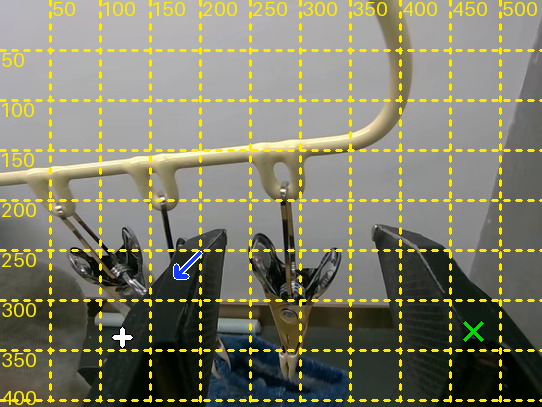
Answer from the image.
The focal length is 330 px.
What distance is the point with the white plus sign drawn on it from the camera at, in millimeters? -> approx. 62 mm
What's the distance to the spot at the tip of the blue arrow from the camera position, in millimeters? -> approx. 73 mm
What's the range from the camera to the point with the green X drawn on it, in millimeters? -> approx. 60 mm
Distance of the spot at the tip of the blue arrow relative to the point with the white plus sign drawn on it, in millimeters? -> approx. 16 mm
